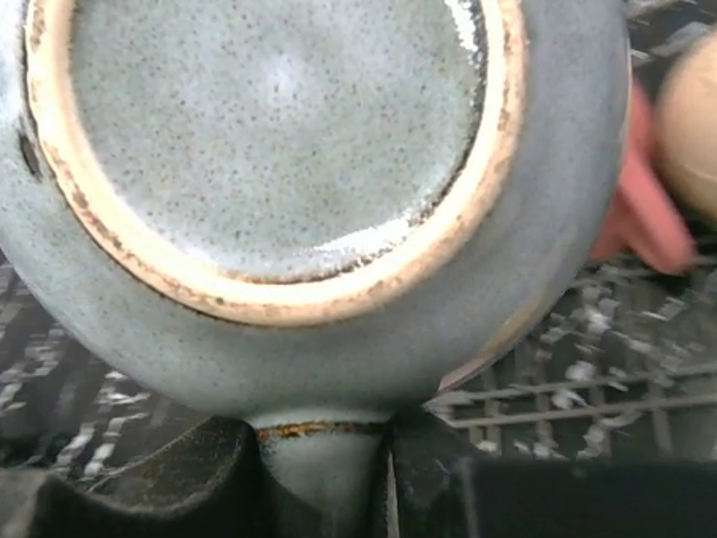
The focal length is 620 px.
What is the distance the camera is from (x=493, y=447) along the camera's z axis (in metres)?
0.34

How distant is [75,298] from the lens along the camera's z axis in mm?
85

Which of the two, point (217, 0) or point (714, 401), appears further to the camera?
point (714, 401)

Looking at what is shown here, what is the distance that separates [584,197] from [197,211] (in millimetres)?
53

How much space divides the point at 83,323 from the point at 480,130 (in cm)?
6.0

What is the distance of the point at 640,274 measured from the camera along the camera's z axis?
13.37 inches

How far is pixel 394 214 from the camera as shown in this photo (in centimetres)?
7.8

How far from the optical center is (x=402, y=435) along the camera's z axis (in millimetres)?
91

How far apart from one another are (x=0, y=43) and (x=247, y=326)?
45 mm

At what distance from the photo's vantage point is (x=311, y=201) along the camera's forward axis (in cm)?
7.9

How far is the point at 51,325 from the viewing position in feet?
2.04

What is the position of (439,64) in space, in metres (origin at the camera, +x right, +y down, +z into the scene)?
(0.010, -0.025, 0.077)

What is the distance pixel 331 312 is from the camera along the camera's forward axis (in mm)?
78

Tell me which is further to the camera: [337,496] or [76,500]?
[337,496]

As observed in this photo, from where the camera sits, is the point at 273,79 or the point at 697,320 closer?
the point at 273,79

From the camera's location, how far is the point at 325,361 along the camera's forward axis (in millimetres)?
85

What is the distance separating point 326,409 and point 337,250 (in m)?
0.03

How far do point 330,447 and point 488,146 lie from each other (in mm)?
49

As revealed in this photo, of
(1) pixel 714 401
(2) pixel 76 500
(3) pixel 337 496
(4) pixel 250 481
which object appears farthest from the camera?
(1) pixel 714 401

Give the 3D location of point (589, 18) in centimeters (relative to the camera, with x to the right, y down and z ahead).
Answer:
(3.0, -3.3, 8.3)

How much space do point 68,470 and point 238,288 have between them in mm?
534

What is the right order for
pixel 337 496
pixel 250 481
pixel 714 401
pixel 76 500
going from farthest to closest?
pixel 714 401
pixel 337 496
pixel 250 481
pixel 76 500

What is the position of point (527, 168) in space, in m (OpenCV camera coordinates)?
(0.022, -0.013, 0.081)
